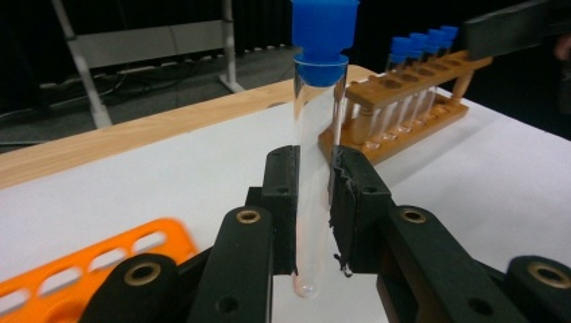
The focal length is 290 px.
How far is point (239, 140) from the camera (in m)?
0.34
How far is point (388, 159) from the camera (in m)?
0.33
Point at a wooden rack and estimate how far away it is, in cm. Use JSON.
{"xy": [373, 94], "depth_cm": 25.9}
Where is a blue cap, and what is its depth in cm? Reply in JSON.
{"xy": [323, 16], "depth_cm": 5.5}
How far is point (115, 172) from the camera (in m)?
0.28
